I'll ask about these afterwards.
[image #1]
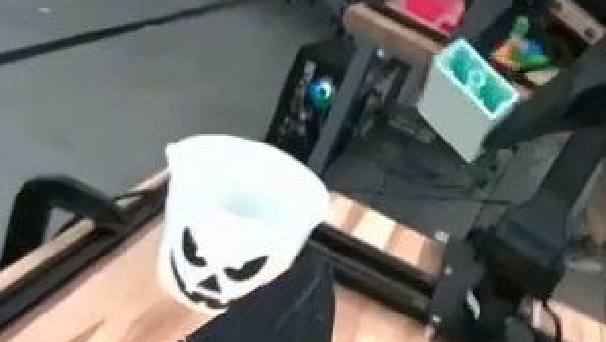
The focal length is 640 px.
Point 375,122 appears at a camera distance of 2.97 m.
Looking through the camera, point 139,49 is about 3.28 m away.
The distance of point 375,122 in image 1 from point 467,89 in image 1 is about 2.75 m.
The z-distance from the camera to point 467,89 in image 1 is 0.24 m.
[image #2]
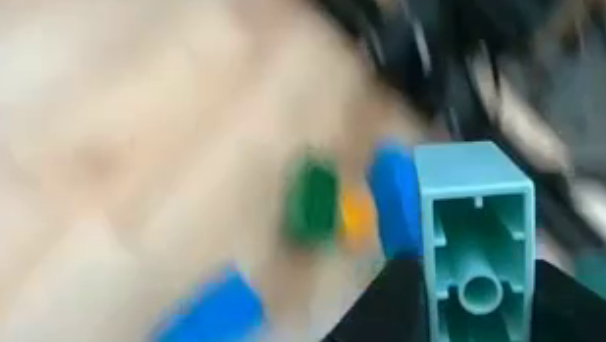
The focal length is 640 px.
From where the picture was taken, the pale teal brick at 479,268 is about 0.09 m away.
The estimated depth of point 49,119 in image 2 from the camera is 0.38 m.
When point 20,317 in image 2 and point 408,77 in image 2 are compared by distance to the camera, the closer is point 20,317 in image 2.
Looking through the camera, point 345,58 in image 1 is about 2.53 m away.
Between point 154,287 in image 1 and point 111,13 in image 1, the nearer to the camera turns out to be point 154,287 in image 1.
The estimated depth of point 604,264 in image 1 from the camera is 2.87 m.
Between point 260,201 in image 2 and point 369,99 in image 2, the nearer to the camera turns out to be point 260,201 in image 2.
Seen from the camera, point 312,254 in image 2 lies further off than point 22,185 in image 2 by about 0.09 m.
